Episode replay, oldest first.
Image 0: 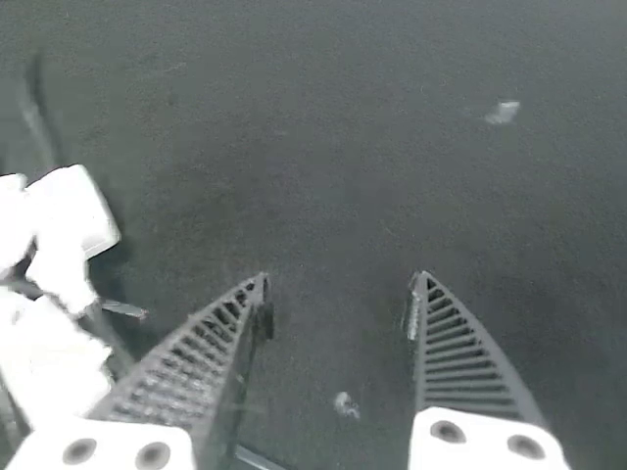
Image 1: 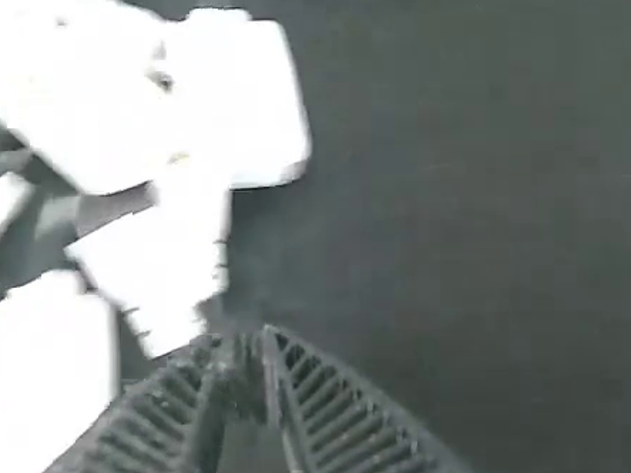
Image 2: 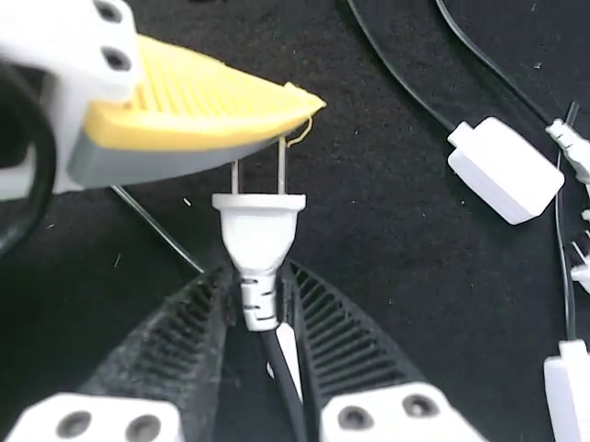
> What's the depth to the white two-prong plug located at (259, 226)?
0.114 m
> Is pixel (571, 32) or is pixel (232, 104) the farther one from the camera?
Pixel (571, 32)
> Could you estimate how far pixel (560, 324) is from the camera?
0.213 m
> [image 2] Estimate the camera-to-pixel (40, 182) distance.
0.074 m
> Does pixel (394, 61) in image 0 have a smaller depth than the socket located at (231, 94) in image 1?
Nope
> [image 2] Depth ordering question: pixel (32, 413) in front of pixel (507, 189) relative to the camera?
Yep
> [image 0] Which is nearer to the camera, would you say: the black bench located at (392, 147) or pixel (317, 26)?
The black bench located at (392, 147)
